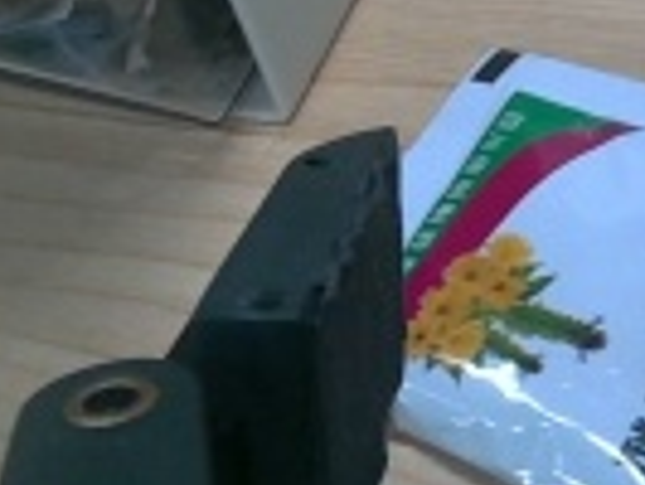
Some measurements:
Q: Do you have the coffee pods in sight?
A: No
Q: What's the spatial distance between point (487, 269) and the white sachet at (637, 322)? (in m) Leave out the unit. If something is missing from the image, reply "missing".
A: 0.024
